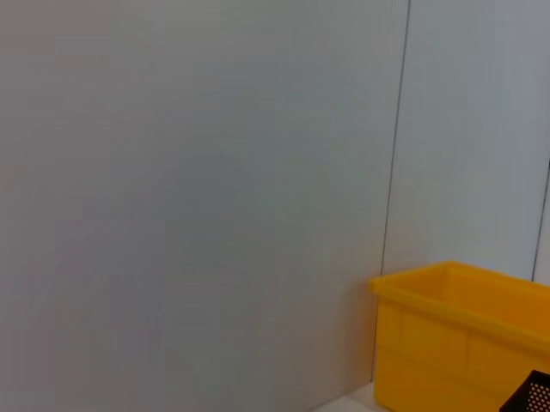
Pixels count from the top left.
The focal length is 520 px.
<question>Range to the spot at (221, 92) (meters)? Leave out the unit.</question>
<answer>0.357</answer>
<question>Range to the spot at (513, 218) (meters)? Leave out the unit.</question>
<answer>0.733</answer>
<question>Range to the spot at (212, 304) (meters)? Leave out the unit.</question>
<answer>0.385</answer>
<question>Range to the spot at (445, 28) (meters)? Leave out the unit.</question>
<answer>0.535</answer>
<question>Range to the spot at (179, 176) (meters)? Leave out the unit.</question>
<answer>0.346</answer>
